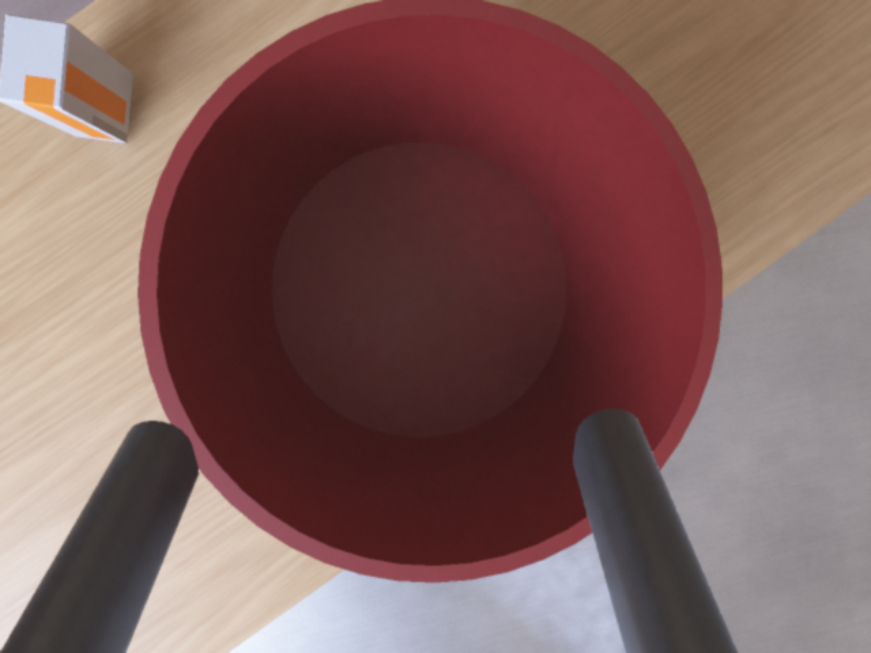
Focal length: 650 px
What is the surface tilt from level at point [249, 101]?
89°
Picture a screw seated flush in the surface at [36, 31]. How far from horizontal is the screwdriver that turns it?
90°
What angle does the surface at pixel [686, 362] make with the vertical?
1°
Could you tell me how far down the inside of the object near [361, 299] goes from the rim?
10.3cm
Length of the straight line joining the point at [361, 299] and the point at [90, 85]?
12.6cm
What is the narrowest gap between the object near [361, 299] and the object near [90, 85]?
6.0cm
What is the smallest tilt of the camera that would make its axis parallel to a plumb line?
6°
